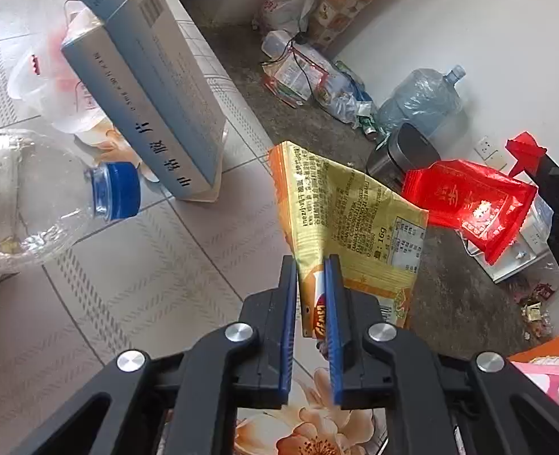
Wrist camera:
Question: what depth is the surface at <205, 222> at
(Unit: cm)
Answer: approximately 22.5 cm

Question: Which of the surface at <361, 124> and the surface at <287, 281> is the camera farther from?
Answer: the surface at <361, 124>

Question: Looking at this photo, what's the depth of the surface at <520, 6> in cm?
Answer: approximately 101.7 cm

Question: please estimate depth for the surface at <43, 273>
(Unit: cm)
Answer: approximately 15.1 cm

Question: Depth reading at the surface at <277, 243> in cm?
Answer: approximately 25.0 cm

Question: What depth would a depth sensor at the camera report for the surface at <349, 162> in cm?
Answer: approximately 127.1 cm

